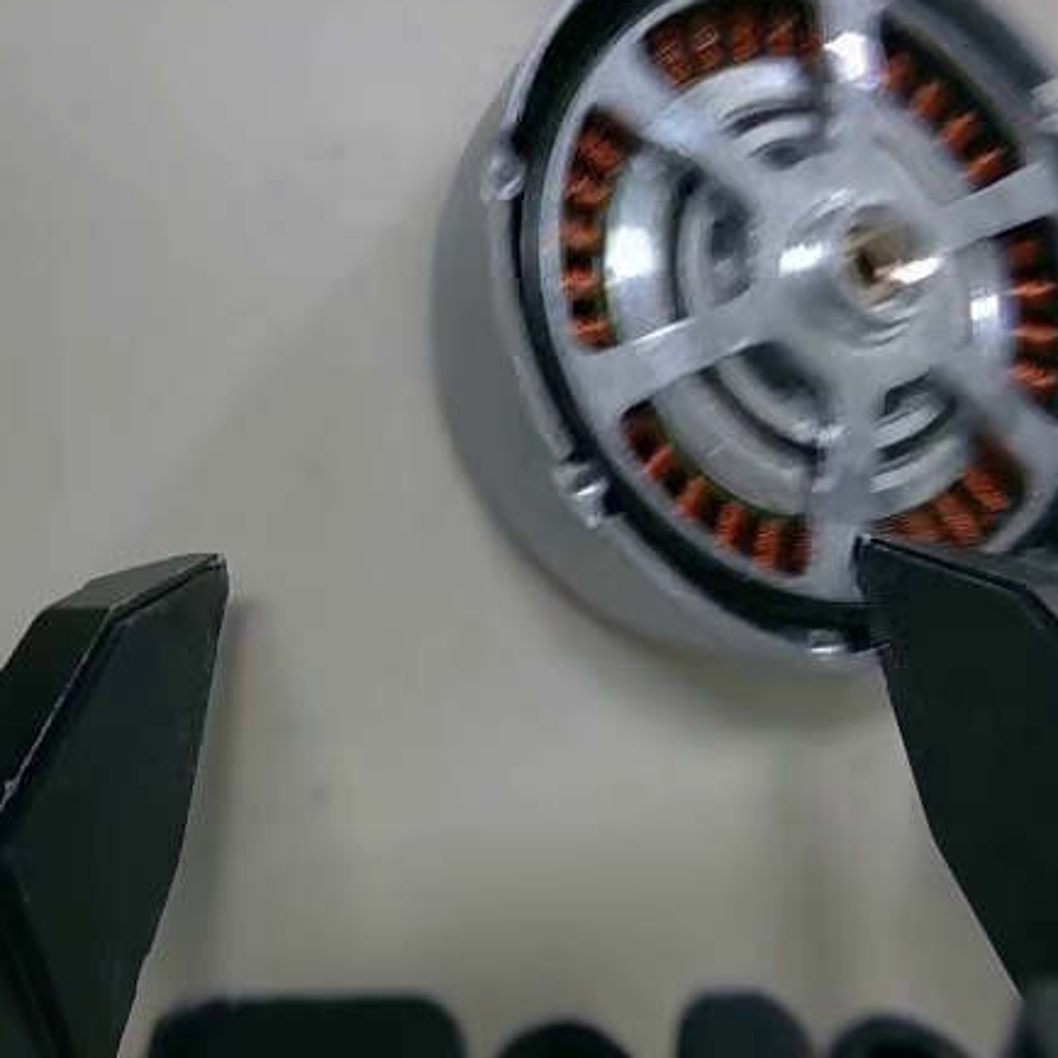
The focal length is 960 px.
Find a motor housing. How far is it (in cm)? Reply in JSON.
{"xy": [518, 461], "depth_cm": 10.9}
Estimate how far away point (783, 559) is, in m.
0.11
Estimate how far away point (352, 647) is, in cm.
10.9
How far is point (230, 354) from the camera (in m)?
0.11
